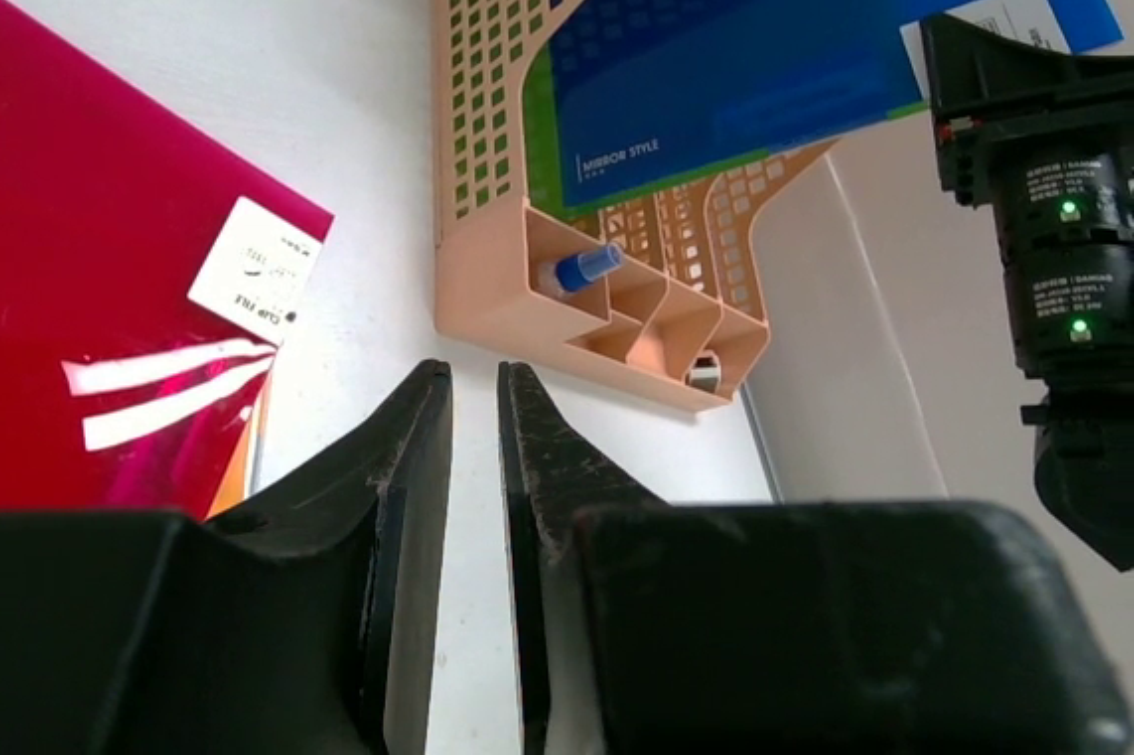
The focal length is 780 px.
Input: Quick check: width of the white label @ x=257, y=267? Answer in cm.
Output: around 5.1 cm
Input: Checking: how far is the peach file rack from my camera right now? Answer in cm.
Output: around 64.8 cm
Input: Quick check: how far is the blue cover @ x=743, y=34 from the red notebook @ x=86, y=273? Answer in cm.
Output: around 40.2 cm
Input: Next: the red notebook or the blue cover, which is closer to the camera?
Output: the red notebook
